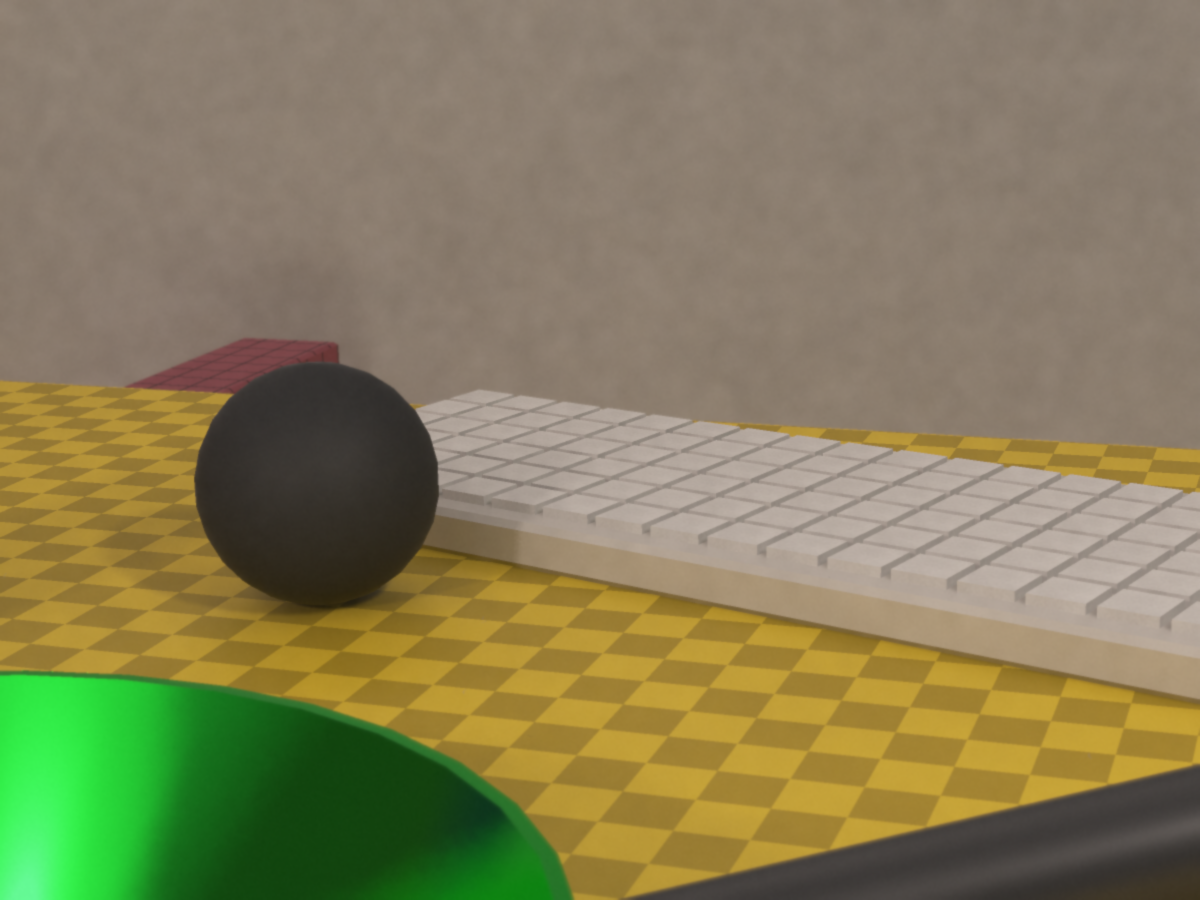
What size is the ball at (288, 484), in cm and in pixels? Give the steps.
Real size ≈ 6.5 cm
Opposite edges: (194, 484), (438, 484)
Size in the image = 438 − 194 = 244 px
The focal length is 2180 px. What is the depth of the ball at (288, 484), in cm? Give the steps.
Distance from the camera = focal length × real size ÷ size in the image = 2180 × 6.5 ÷ 244 = 58.1 cm
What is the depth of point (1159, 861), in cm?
31.0
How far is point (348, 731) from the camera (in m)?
0.391
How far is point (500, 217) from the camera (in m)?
2.681
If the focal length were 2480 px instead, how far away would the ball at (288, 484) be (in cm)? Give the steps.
Distance from the camera = focal length × real size ÷ size in the image = 2480 × 6.5 ÷ 244 = 66.1 cm
